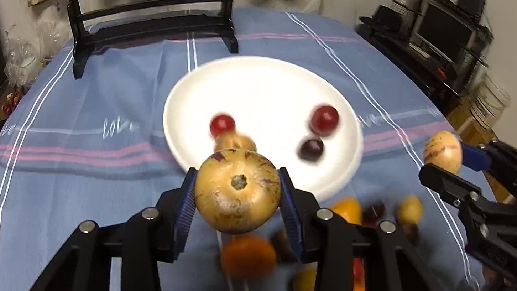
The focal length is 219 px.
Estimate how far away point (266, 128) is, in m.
0.285
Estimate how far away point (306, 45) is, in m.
0.473
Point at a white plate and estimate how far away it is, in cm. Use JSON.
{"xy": [264, 82], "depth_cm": 34.8}
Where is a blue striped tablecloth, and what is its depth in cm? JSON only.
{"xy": [76, 175], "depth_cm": 20.4}
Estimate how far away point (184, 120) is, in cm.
27.1
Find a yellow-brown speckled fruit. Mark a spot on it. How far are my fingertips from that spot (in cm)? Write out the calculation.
Where the fingertips would meet: at (235, 173), depth ≈ 13.1 cm
Yellow-brown speckled fruit: at (236, 192), depth ≈ 9.5 cm
Ahead = object depth - fingertip depth = 9.5 - 13.1 = -3.6 cm
Right of the fingertips ≈ 0.0 cm
Down from the fingertips ≈ -0.1 cm
Straight-line distance = sqrt(ahead^2 + right^2 + down^2) = sqrt((-3.6)^2 + 0.0^2 + (-0.1)^2) = 3.6 cm
